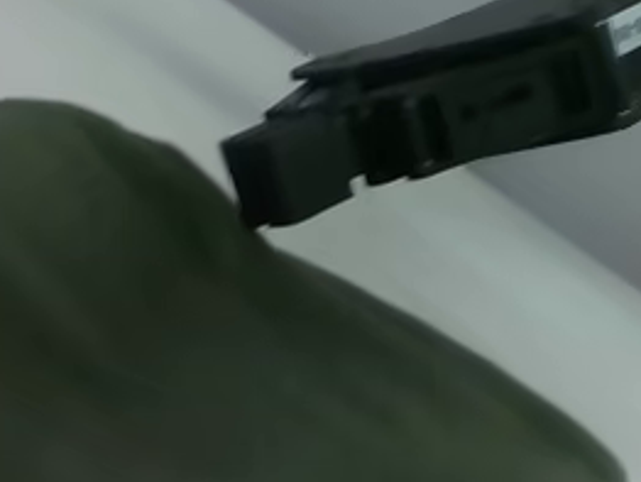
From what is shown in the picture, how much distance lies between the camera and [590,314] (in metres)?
0.655

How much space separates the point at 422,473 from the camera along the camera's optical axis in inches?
15.15

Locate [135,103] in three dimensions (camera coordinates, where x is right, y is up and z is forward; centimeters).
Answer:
(-6.8, 5.1, 54.9)

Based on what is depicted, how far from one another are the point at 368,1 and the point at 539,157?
0.123 m

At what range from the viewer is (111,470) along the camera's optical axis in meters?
0.324

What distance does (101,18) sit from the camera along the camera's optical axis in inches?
23.99

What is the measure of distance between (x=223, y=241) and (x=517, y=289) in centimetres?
23.8

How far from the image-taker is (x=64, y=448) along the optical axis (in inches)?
12.63

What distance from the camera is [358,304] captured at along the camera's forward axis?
0.436 meters

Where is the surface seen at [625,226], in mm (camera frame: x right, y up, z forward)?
(156, 8, 769)

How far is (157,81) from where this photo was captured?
0.582 m

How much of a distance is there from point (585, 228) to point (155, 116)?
0.986 feet

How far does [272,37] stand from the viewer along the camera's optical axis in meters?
0.738

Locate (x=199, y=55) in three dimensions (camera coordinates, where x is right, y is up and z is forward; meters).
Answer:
(-0.053, 0.081, 0.645)

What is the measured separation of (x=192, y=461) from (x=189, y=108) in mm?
257

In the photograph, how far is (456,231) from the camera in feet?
2.111
